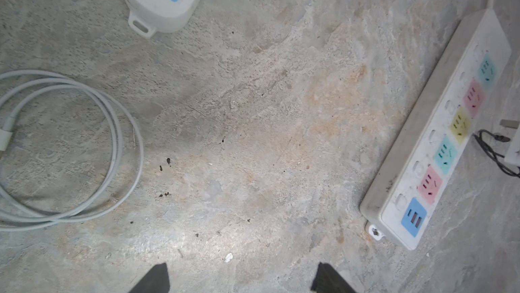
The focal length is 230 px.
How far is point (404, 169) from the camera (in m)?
0.255
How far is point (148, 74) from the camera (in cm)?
17.9
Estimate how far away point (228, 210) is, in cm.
20.9
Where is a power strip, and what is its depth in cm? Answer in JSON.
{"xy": [400, 202], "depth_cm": 25.3}
